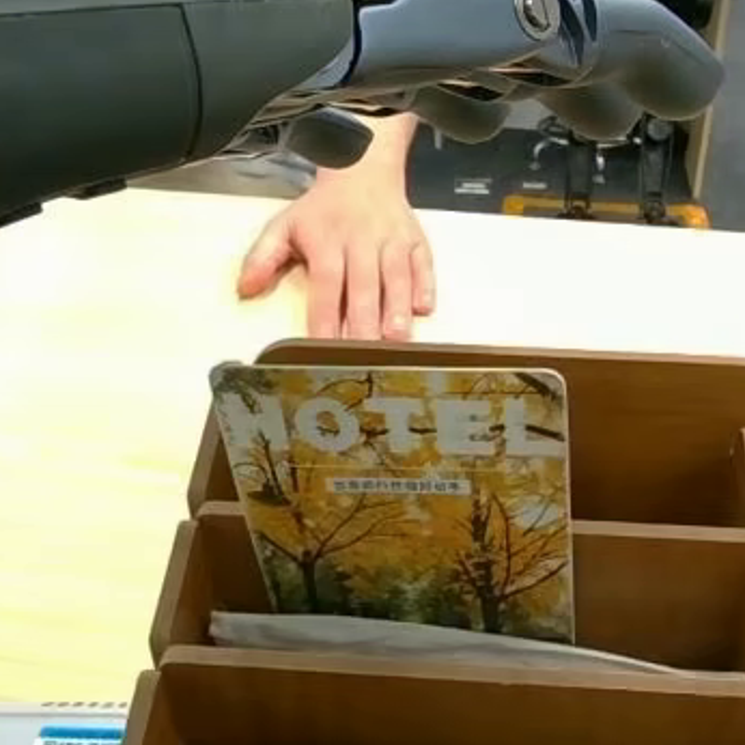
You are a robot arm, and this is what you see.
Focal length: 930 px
Where in the image can you see the hotel room key card? Answer in JSON.
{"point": [405, 496]}
